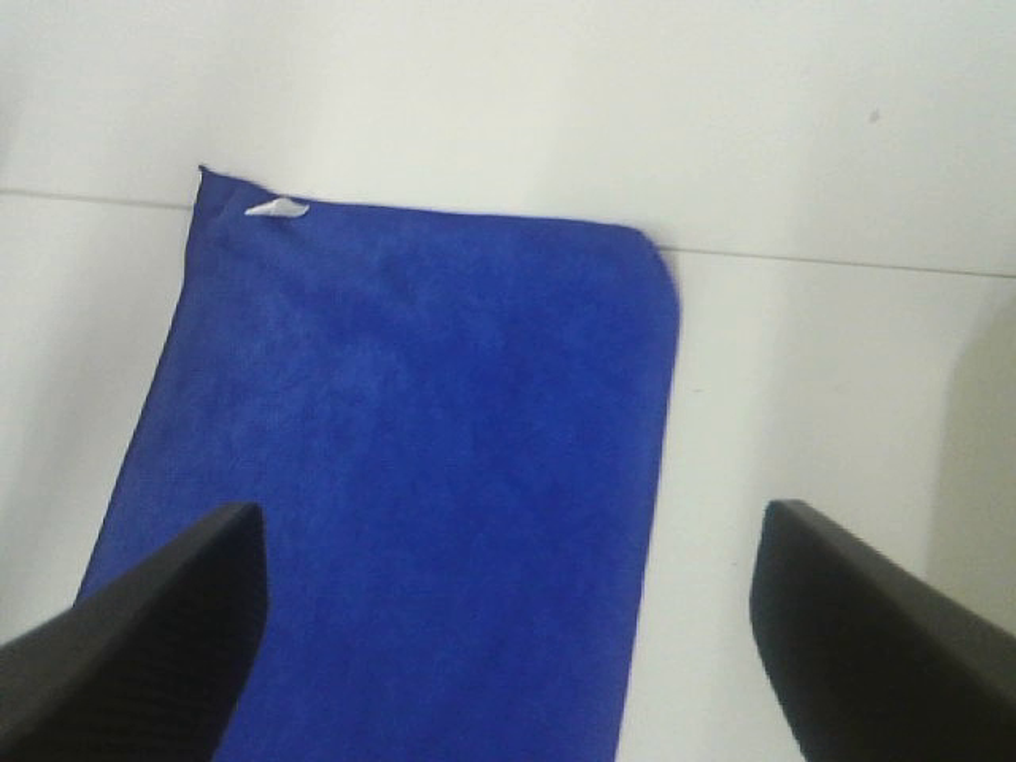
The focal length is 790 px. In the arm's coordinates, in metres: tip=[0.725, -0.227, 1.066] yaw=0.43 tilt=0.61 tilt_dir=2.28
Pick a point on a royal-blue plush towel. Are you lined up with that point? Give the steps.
Royal-blue plush towel: pixel (432, 389)
Going straight down, the gripper lands at: (602, 538)
Gap right in the picture ≈ -0.102 m
Gap up in the picture ≈ 0.087 m
Picture right, in the arm's axes = (cos(yaw), sin(yaw)) = (cos(0.43), sin(0.43)) = (0.909, 0.417)
Picture up, in the arm's axes = (-sin(yaw), cos(yaw)) = (-0.417, 0.909)
Move = gap right × picture right + gap up × picture up = -0.102 × (0.909, 0.417) + 0.087 × (-0.417, 0.909) = (-0.129, 0.037) m
New position = tip + move = (0.725, -0.227) + (-0.129, 0.037) = (0.596, -0.190) m
Distance to move = √((-0.129)² + 0.037²) = 0.134 m
Lined up (within 0.02 m)? 0.134 ≥ 0.02, so no
